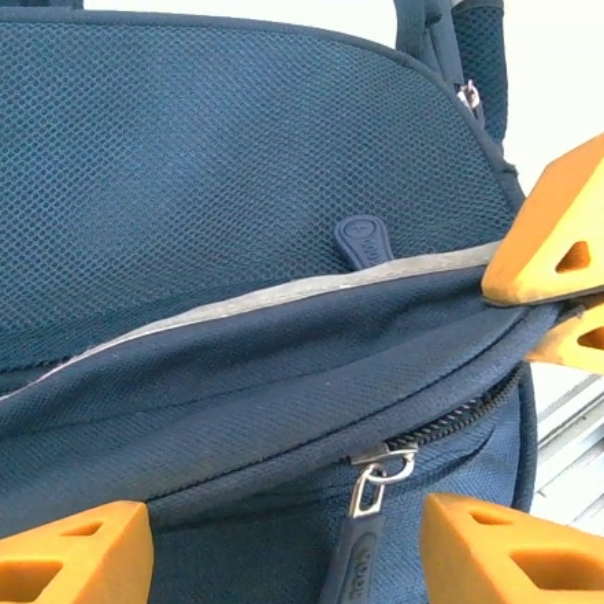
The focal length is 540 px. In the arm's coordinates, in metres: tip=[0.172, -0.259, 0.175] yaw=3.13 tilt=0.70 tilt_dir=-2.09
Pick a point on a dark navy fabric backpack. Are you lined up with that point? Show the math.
Dark navy fabric backpack: pixel (165, 256)
Going straight down, the gripper lands at: (250, 506)
Gap right in the image ≈ -0.018 m
Gap up in the image ≈ 0.055 m
Image right, in the arm's axes = (cos(yaw), sin(yaw)) = (cos(3.13), sin(3.13)) = (-1.000, 0.012)
Image up, in the arm's axes = (-sin(yaw), cos(yaw)) = (-0.012, -1.000)
Move = gap right × image right + gap up × image up = -0.018 × (-1.000, 0.012) + 0.055 × (-0.012, -1.000) = (0.017, -0.055) m
New position = tip + move = (0.172, -0.259) + (0.017, -0.055) = (0.189, -0.314) m
Length of the move = √(0.017² + (-0.055)²) = 0.058 m
Lined up (within 0.02 m)? 0.058 ≥ 0.02, so no
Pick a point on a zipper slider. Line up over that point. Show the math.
Zipper slider: pixel (344, 599)
Going straight down, the gripper lands at: (250, 506)
Gap right in the image ≈ 0.020 m
Gap up in the image ≈ -0.021 m
Image right, in the arm's axes = (cos(yaw), sin(yaw)) = (cos(3.13), sin(3.13)) = (-1.000, 0.012)
Image up, in the arm's axes = (-sin(yaw), cos(yaw)) = (-0.012, -1.000)
Move = gap right × image right + gap up × image up = 0.020 × (-1.000, 0.012) + (-0.021) × (-0.012, -1.000) = (-0.020, 0.021) m
New position = tip + move = (0.172, -0.259) + (-0.020, 0.021) = (0.152, -0.238) m
Length of the move = √((-0.020)² + 0.021²) = 0.029 m
Already lined up (within 0.02 m)? 0.029 ≥ 0.02, so no
